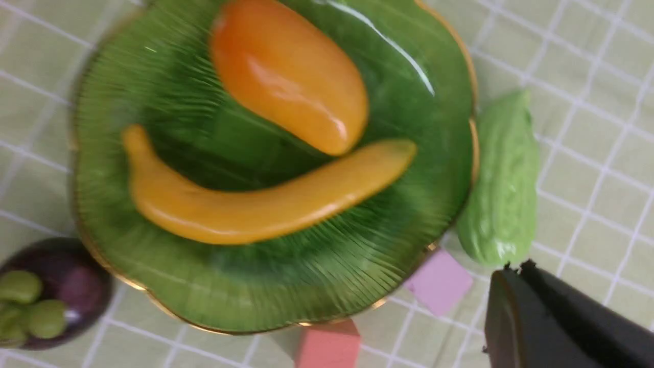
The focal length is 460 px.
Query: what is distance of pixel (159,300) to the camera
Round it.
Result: About 27 centimetres
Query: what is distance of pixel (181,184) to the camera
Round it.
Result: About 28 centimetres
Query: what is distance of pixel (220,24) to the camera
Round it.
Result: About 27 centimetres
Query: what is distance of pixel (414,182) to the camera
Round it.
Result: About 33 centimetres
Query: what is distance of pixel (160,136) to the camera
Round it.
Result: About 30 centimetres
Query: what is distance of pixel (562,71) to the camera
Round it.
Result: About 37 centimetres
